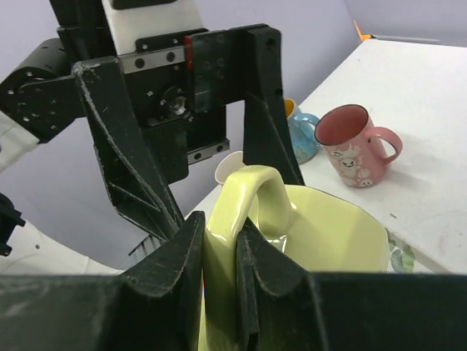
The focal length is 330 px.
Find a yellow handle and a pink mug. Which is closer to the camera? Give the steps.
Yellow handle: pixel (262, 181), depth: about 13.1 cm
Pink mug: pixel (364, 157), depth: about 50.3 cm
Comparison: 13.1 < 50.3
Answer: yellow handle
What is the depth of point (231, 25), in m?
0.718
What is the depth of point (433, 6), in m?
0.626
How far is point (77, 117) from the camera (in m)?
0.278
